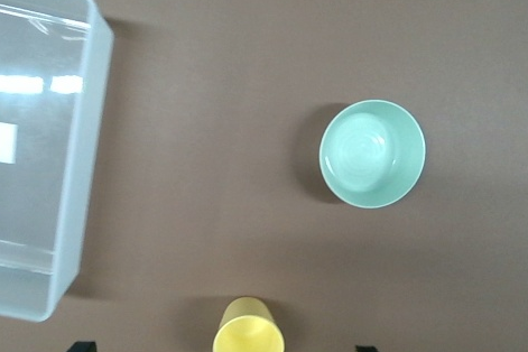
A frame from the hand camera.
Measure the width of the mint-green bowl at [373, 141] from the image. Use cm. That'd be about 11.7 cm.
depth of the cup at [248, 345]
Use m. Estimated at 0.534 m.
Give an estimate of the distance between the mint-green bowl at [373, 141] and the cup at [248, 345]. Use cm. About 29.2 cm.
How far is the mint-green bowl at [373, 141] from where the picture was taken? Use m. About 0.524 m.
